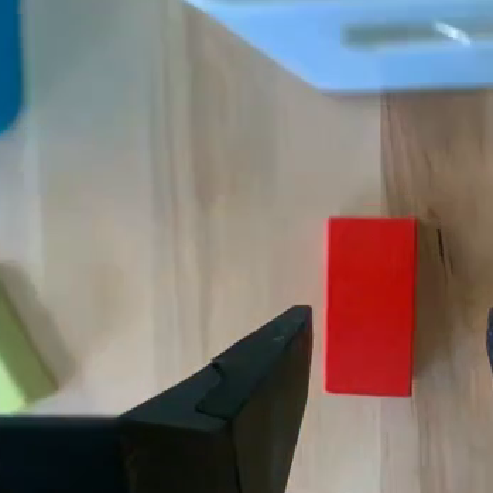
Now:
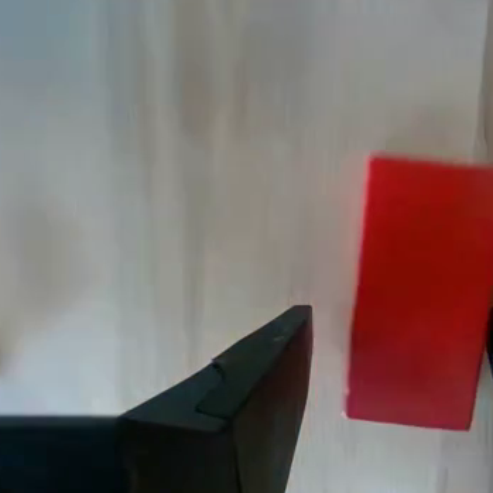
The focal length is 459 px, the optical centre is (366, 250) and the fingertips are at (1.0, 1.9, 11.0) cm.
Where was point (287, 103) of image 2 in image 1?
[266, 184]
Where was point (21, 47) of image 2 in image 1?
[101, 159]
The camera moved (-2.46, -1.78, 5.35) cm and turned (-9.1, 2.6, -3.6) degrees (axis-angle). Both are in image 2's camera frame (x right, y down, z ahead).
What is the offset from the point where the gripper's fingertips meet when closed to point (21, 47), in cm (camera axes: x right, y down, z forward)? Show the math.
In image 1: (101, 159)
Lens distortion: small
Corrected for the turn = (101, 159) rotated by (9.1, -2.6, 3.6) degrees = (67, 57)
Parallax in x = 67 - 21 = 46 px
Pixels from centre = 67 - 366 = -299 px
Depth = (focal length * move right - pixels from centre * move ahead) / parallax = (459 * (-2.46) - (-299) * 5.35) / 46 = (-1129.14 - (-1599.65)) / 46 = 470.51 / 46 = 10.2 cm
Right of the camera ~ -7.8 cm
Down from the camera ~ -4.6 cm
Offset = (right, down, depth) - fingertips = (-7.8, -4.6, 10.2) - (1.0, 1.9, 11.0) = (-8.8, -6.5, -0.8) cm
Would closing now pinch that exact spot? no
